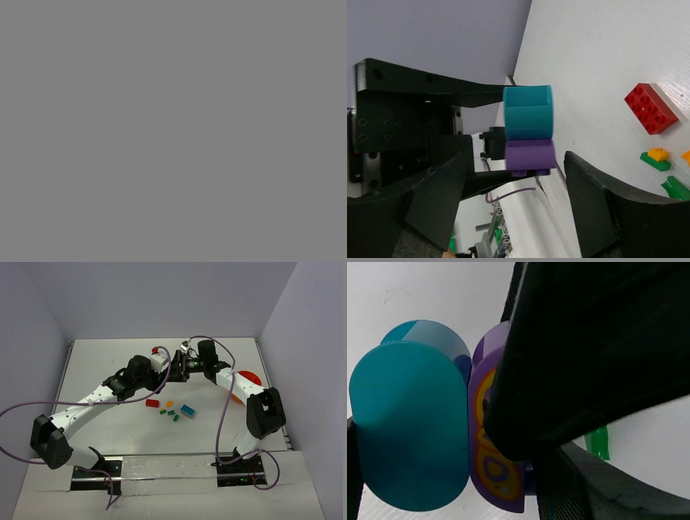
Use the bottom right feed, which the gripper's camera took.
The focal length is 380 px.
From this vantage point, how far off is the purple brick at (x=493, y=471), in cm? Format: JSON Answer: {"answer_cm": 12.5}
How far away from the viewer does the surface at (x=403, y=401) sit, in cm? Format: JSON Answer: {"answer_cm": 11.7}
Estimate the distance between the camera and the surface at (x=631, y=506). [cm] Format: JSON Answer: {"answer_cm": 6.7}
